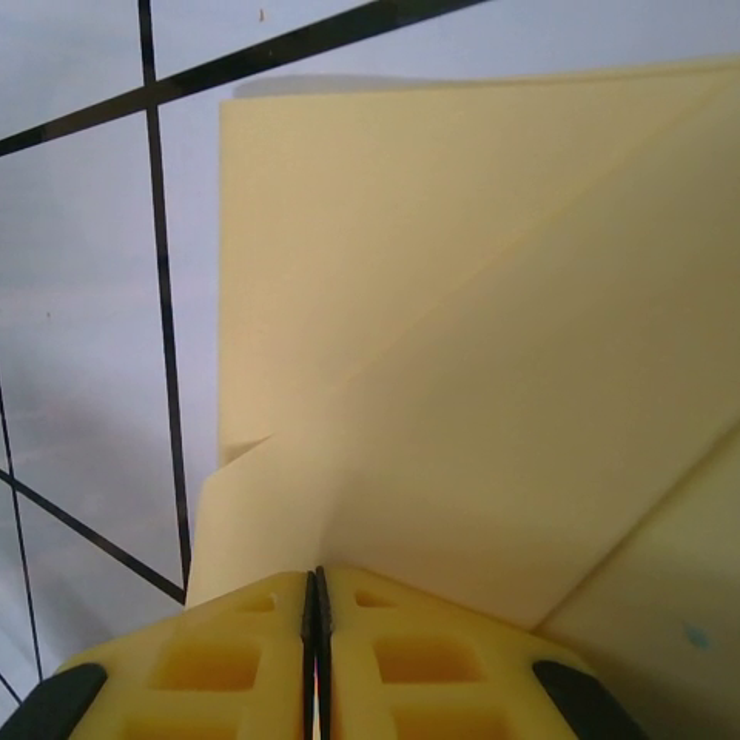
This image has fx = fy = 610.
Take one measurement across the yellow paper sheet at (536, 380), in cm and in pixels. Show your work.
Real size ~ 3.1 cm
Endpoints: (458, 285), (645, 512)
Size in the image = sqrt((645 - 458)**2 + (512 - 285)**2) = 294 px
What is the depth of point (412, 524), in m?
0.081
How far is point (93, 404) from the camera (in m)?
0.145
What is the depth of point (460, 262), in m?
0.071
